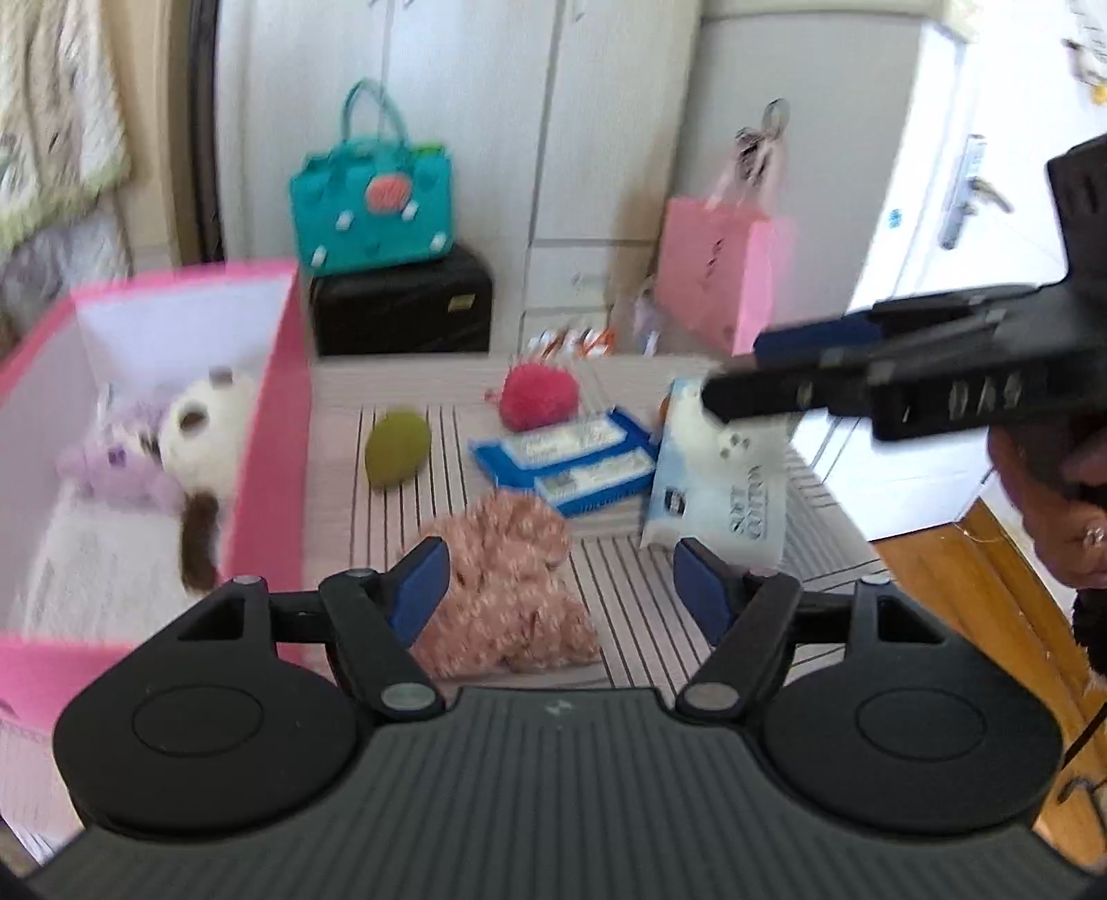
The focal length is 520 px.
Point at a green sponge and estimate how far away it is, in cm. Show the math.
Pixel: (396, 449)
Edge pixels: (397, 408), (397, 487)
Size in pixels = 487 − 408 = 79 px
Physical size ≈ 5.1 cm
Distance = focal length × physical size ÷ size in pixels = 520 × 5.1 ÷ 79 = 33.6 cm
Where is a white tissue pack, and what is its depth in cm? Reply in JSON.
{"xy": [719, 484], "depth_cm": 32.3}
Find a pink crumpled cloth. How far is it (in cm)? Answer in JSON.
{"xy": [505, 587], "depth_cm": 23.0}
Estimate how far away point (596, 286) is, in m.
1.325
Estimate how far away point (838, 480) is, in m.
1.004
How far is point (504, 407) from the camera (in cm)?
37.9
